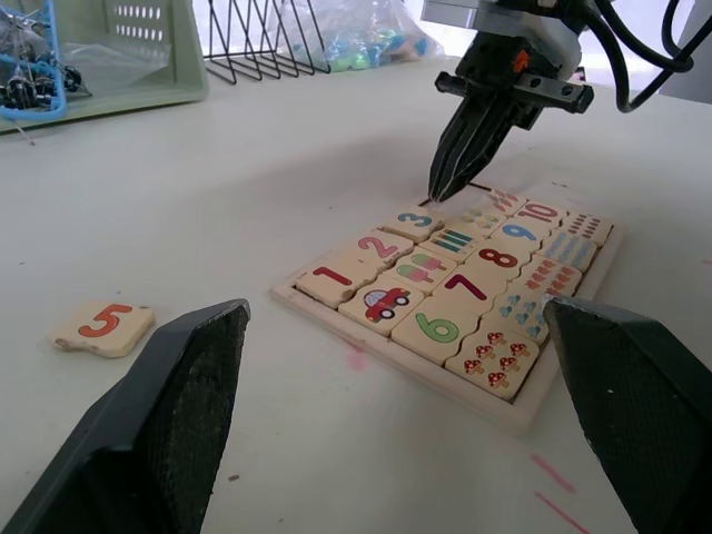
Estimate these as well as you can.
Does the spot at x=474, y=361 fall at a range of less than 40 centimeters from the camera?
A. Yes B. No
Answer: A
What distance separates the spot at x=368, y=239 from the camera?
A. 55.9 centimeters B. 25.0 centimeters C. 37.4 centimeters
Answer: B
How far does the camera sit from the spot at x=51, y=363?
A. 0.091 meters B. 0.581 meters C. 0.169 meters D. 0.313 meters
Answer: C
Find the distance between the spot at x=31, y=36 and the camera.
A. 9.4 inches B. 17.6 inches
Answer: B
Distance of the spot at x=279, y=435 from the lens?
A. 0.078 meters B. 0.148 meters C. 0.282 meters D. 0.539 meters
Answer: B
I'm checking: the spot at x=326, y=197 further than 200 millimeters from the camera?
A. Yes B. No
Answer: A
